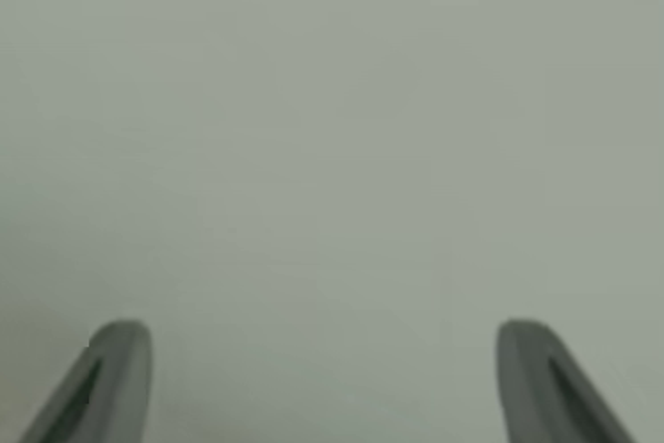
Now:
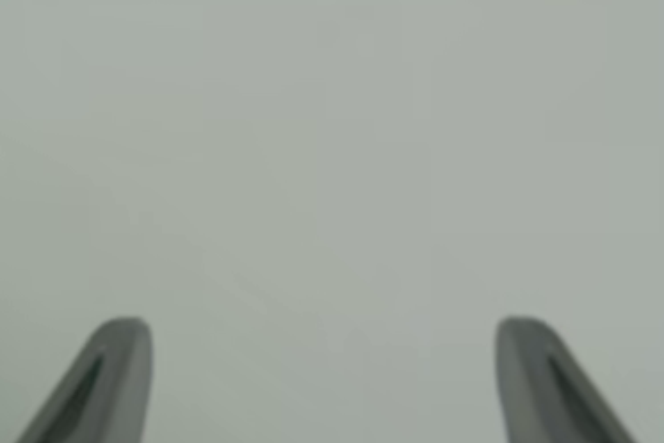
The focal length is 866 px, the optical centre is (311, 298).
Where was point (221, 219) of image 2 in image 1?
[409, 124]
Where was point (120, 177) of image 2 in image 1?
[316, 63]
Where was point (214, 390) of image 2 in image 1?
[362, 287]
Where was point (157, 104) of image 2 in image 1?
out of view
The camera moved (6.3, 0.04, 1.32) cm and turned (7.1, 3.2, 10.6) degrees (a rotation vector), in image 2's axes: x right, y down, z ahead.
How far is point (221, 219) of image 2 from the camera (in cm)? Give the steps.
Match in image 1: (409, 124)
Lens distortion: small
Corrected for the turn = (409, 124) rotated by (-7.1, -3.2, -10.6) degrees = (336, 223)
Shift in x = 336 - 221 = 115 px
Pixels from centre = 336 - 311 = 25 px
Depth = (focal length * move right - pixels from centre * move ahead) / shift = (866 * 6.3 - 25 * 1.32) / 115 = (5455.8 - 33) / 115 = 5422.8 / 115 = 47.2 cm
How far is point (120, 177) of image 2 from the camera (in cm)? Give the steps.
Match in image 1: (316, 63)
Lens distortion: small
Corrected for the turn = (316, 63) rotated by (-7.1, -3.2, -10.6) degrees = (236, 181)
Shift in x = 236 - 120 = 116 px
Pixels from centre = 236 - 311 = -75 px
Depth = (focal length * move right - pixels from centre * move ahead) / shift = (866 * 6.3 - (-75) * 1.32) / 116 = (5455.8 - (-99)) / 116 = 5554.8 / 116 = 47.9 cm
